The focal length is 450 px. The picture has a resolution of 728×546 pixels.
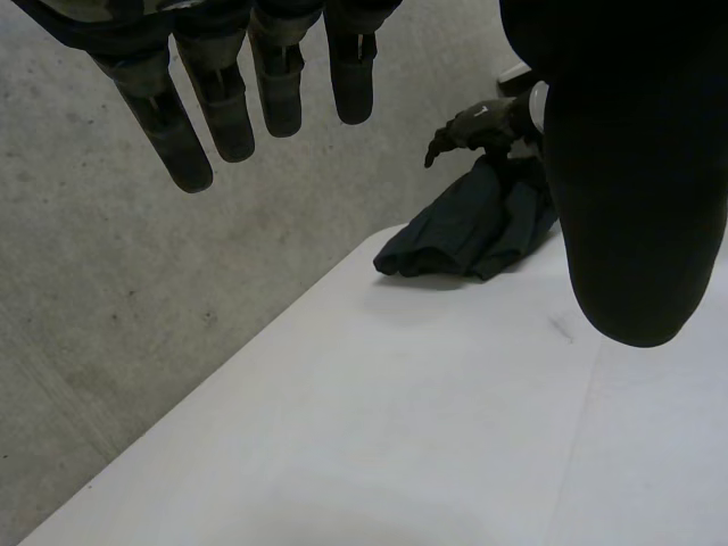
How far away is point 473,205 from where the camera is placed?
573 mm

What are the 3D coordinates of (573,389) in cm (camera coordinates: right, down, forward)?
(15.2, 8.2, 32.3)

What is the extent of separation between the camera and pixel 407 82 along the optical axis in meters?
1.186

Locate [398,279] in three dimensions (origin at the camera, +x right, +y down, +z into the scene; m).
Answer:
(0.050, 0.004, 0.674)

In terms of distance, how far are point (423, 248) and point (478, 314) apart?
0.162 metres

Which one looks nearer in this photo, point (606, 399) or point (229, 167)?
point (606, 399)

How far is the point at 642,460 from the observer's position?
253 mm

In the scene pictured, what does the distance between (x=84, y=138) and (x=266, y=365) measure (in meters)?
0.391

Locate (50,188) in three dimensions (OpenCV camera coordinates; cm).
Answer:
(-39.6, -11.2, 55.8)

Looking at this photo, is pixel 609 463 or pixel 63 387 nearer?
pixel 609 463

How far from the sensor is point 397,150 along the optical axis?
111.9 centimetres

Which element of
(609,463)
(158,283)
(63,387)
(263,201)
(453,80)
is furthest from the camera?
(453,80)

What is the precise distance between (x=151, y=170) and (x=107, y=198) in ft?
0.262

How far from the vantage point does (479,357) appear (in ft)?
1.337

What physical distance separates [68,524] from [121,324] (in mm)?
237

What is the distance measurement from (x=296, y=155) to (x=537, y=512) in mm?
756

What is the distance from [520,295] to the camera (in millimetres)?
473

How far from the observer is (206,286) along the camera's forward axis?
699mm

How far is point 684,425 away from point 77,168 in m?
0.691

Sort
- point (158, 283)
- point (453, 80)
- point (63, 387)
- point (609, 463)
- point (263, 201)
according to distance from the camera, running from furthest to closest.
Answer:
1. point (453, 80)
2. point (263, 201)
3. point (158, 283)
4. point (63, 387)
5. point (609, 463)

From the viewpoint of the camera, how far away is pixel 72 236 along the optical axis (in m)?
0.569

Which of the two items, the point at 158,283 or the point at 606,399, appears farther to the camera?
the point at 158,283

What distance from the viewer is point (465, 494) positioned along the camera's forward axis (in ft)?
0.933
